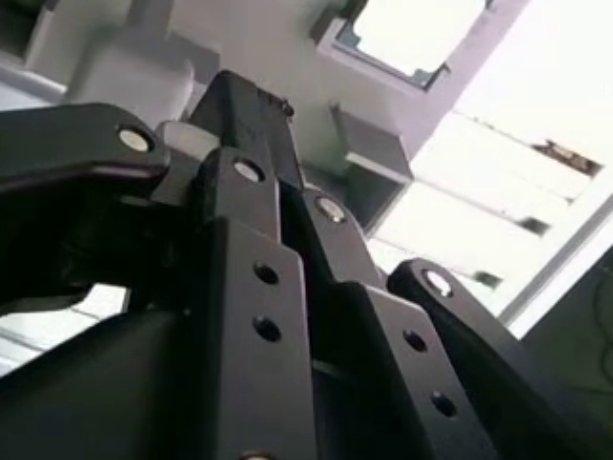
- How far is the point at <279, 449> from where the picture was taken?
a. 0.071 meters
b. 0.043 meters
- a. 0.071 meters
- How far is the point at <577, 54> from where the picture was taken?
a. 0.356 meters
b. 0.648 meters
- a. 0.356 meters
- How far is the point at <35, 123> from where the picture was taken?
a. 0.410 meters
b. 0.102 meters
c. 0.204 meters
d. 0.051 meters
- b. 0.102 meters
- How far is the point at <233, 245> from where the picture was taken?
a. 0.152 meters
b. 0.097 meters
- b. 0.097 meters
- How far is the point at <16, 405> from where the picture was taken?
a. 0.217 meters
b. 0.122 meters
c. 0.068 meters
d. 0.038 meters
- c. 0.068 meters
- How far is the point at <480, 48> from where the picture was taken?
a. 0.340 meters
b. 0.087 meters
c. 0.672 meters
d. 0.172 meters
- a. 0.340 meters
